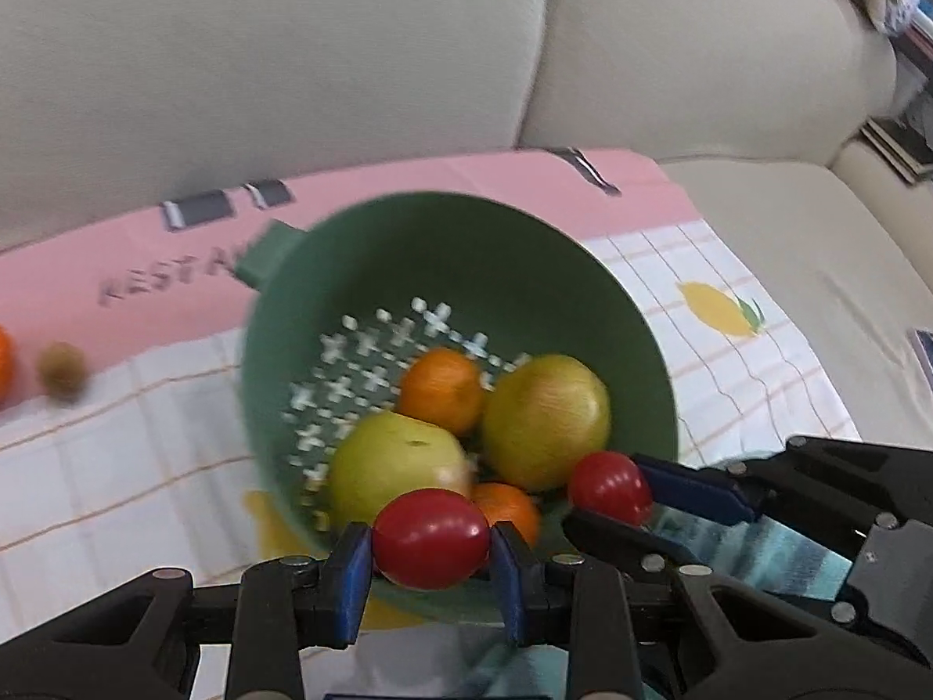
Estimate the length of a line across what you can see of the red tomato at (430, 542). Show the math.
Real span ≈ 2.4 cm
Endpoints: (430, 488), (430, 589)
Span in pixels = 589 - 488 = 101 px
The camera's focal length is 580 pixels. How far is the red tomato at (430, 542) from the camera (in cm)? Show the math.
Depth = focal length · real span / span in pixels = 580 · 2.4 / 101 = 13.8 cm
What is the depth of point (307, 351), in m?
0.28
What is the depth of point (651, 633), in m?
0.09
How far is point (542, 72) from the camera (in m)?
0.43
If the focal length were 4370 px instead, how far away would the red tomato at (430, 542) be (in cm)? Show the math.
Depth = focal length · real span / span in pixels = 4370 · 2.4 / 101 = 103.8 cm
